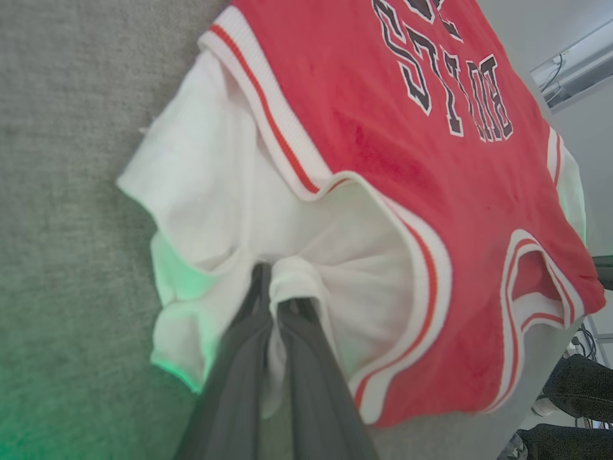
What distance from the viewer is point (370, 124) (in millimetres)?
116

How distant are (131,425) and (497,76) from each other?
0.315 metres

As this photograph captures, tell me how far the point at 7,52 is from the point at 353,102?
0.328ft

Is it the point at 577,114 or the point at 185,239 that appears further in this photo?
the point at 577,114

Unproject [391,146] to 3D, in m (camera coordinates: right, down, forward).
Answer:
(0.031, -0.031, 0.117)

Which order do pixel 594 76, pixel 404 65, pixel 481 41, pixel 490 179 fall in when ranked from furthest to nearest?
pixel 594 76
pixel 481 41
pixel 490 179
pixel 404 65

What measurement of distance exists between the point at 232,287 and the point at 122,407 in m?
0.034

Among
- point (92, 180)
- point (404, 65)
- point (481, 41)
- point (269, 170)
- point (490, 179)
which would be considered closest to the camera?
point (92, 180)

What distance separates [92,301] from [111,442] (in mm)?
29

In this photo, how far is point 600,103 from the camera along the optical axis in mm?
1390

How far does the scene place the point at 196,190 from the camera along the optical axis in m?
0.073

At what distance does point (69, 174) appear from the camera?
0.206ft

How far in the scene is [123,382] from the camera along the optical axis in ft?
0.209

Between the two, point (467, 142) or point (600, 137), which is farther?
point (600, 137)

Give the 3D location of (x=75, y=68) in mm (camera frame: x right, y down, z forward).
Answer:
(-54, -38, 67)

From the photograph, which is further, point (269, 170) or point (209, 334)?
point (269, 170)

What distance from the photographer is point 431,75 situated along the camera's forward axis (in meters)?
0.175

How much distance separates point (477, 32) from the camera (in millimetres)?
247

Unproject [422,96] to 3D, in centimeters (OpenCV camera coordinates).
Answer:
(5.7, -6.6, 15.8)

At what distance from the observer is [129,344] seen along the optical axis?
6.5 cm

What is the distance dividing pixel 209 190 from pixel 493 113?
0.232m

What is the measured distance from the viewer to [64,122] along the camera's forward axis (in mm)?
64
